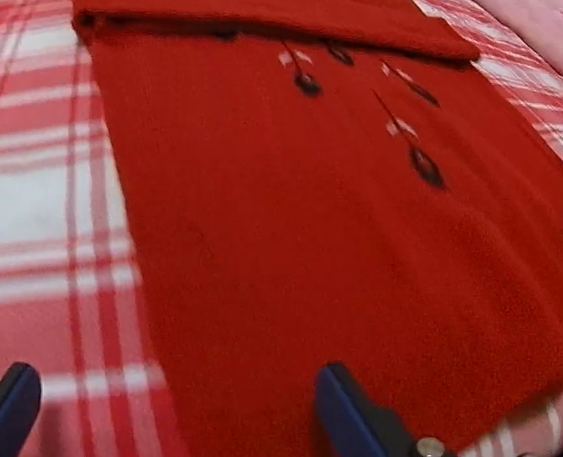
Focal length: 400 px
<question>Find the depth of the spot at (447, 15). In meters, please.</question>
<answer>0.532 m.</answer>
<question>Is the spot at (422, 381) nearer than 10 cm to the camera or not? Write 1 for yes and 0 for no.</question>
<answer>0</answer>
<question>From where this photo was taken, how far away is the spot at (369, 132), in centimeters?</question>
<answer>21.7 cm.</answer>
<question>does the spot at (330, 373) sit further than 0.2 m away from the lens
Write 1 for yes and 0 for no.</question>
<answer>0</answer>
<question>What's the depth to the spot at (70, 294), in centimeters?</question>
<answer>12.2 cm.</answer>
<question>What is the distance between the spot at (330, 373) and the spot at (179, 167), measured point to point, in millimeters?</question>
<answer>105 mm.</answer>
